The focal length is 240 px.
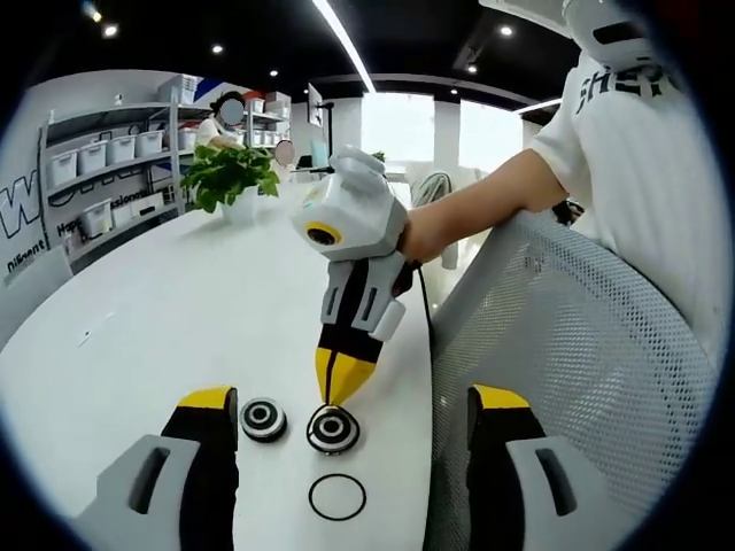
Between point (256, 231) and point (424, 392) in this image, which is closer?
point (424, 392)

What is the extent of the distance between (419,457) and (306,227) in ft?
0.688

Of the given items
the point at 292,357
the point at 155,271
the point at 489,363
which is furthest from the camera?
the point at 155,271

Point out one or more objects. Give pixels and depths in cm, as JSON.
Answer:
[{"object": "plant", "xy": [230, 171], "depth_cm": 64.1}]

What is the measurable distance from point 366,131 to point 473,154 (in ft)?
8.173

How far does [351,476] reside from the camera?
146mm

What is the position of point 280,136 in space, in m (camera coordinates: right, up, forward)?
(-1.469, 2.586, 3.645)

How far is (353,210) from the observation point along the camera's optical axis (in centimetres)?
15.9

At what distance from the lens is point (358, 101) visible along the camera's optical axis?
175.38 inches

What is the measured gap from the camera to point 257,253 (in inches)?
20.67

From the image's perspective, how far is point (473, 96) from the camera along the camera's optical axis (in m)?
3.929

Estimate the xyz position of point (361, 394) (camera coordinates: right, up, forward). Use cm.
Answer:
(-0.1, -11.4, 22.3)

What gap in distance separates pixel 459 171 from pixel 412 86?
226.8cm

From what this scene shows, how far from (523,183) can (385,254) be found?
0.184 metres

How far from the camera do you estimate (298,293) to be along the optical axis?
15.01 inches

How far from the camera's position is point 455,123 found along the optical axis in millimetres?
4397

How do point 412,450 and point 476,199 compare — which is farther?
point 476,199

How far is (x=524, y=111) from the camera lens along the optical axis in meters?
3.719
